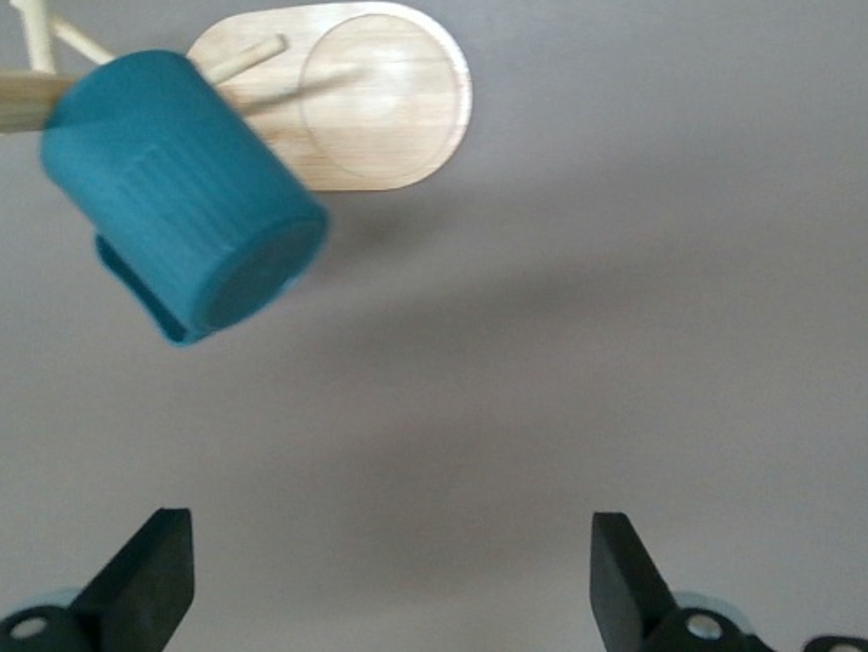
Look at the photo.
The 3D distance between the rack at pixel (372,96) and the cup at pixel (183,192) comes to 26.9 centimeters.
From the image, the width of the cup at pixel (183,192) is estimated at 11.6 centimeters.
The rack at pixel (372,96) is at a depth of 50.2 centimeters.
